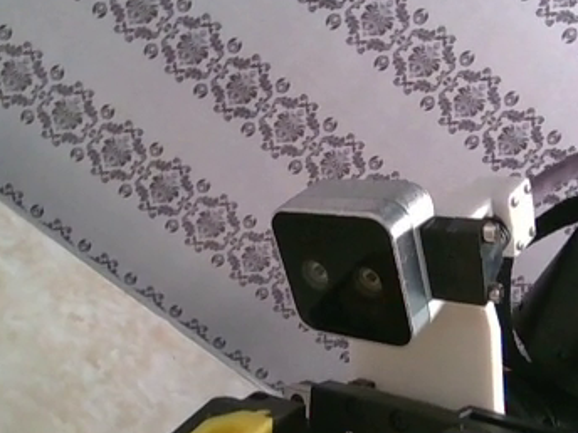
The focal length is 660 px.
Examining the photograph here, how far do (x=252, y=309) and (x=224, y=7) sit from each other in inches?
12.36

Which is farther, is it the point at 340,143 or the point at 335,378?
the point at 335,378

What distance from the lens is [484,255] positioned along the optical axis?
0.552 feet

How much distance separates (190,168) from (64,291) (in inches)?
7.22

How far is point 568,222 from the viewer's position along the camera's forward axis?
0.816ft

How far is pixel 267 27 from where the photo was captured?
641mm

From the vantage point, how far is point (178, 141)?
26.85 inches

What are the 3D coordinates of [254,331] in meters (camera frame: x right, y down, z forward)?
(-0.037, 0.128, 0.737)

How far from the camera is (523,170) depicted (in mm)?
657

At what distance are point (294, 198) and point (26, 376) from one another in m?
0.354

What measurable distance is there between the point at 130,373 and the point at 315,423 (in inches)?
14.65

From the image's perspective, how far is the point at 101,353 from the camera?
0.540 metres

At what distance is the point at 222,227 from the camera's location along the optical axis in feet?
2.310

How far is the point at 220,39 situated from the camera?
0.648m

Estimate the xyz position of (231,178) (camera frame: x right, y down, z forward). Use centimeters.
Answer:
(-5.8, -3.8, 68.8)

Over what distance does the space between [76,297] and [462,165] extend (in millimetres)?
387

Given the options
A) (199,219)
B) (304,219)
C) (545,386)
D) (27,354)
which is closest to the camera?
(304,219)

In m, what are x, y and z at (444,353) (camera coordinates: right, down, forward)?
(0.045, 0.040, 0.189)

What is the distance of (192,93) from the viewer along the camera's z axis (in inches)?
26.22

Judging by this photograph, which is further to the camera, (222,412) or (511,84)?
(511,84)

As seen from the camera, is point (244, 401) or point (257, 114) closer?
point (244, 401)

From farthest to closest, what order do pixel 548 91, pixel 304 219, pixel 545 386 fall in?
pixel 548 91 → pixel 545 386 → pixel 304 219
